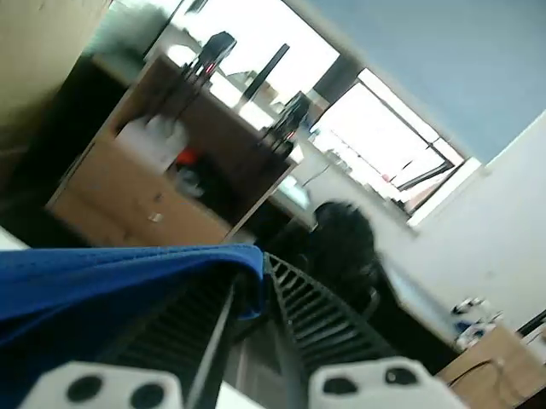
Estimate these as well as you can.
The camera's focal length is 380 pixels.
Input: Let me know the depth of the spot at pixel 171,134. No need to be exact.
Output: I'd say 141cm.
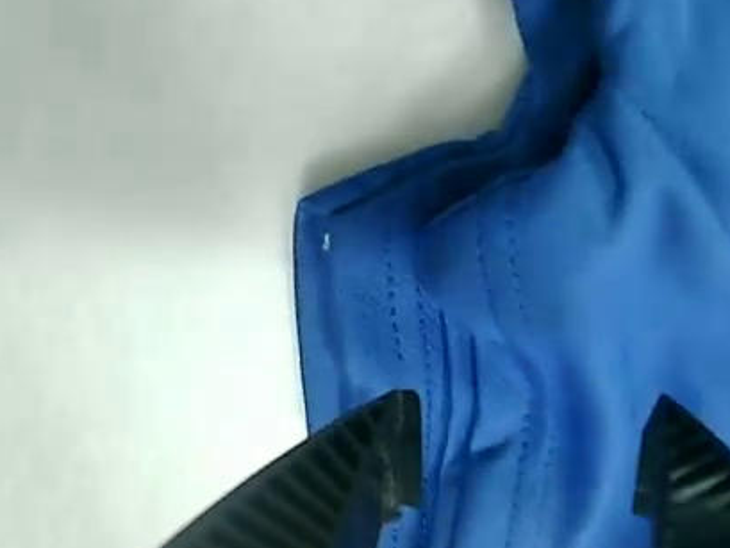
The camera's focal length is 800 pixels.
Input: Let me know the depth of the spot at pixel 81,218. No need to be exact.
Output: I'd say 16cm.
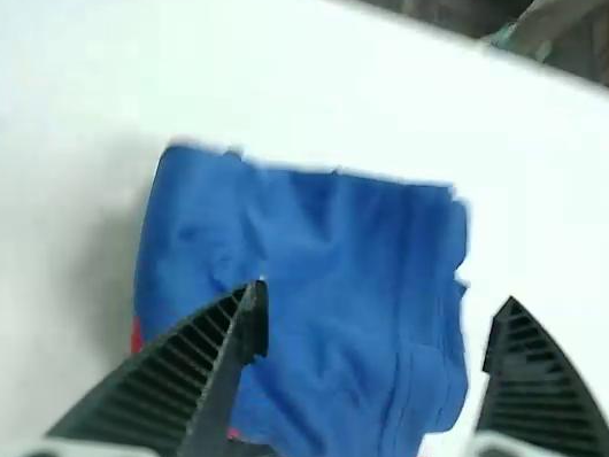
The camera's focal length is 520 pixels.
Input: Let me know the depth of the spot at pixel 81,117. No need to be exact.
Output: I'd say 32cm.
